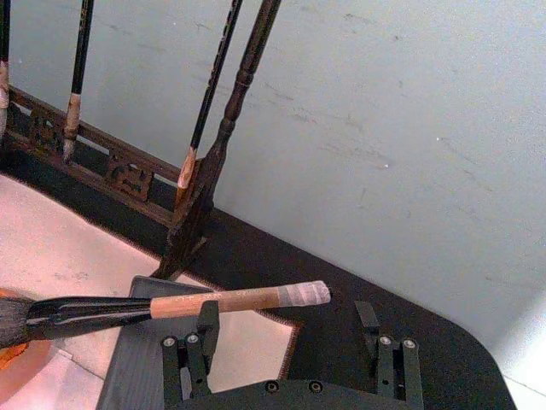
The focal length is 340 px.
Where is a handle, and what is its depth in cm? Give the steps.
Location: (305, 294)
Opposite edges: (150, 310), (330, 291)
Span in the image = √((330 - 150)² + (310 - 291)²) = 181 px
Real span ≈ 11.4 cm
Depth = focal length × real span / span in the image = 340 × 11.4 / 181 = 21.4 cm
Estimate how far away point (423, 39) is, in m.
0.36
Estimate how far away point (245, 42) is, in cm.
40.7
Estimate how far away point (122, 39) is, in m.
0.45
